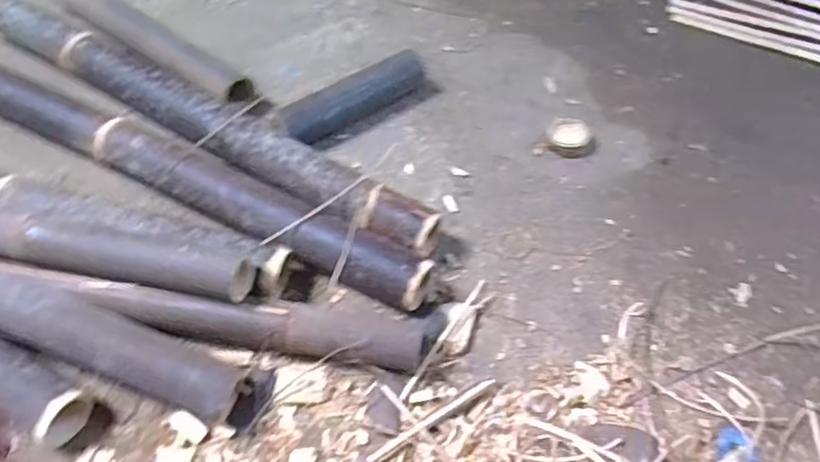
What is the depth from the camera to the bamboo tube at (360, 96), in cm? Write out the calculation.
Opposite edges: (286, 130), (423, 65)
Physical size across the view ≈ 22.2 cm
Size in pixels = √((423 − 286)² + (130 − 65)²) = 152 px
Focal length ≈ 590 px
Depth = focal length × physical size / size in pixels = 590 × 22.2 / 152 = 86.2 cm
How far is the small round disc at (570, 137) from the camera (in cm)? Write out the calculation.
Opposite edges: (545, 137), (593, 137)
Physical size across the view ≈ 7.1 cm
Size in pixels = 593 − 545 = 48 px
Depth = focal length × physical size / size in pixels = 590 × 7.1 / 48 = 87.3 cm
